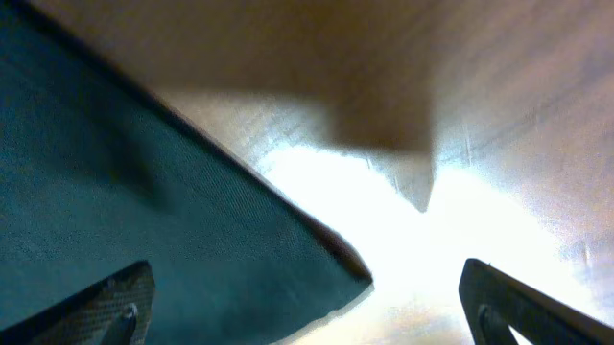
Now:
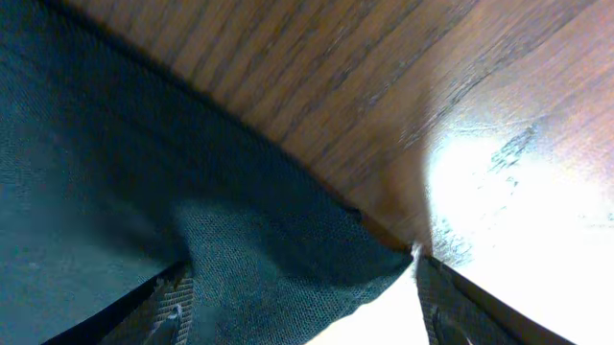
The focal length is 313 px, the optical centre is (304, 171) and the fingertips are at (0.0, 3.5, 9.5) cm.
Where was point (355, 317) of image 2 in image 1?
[333, 328]
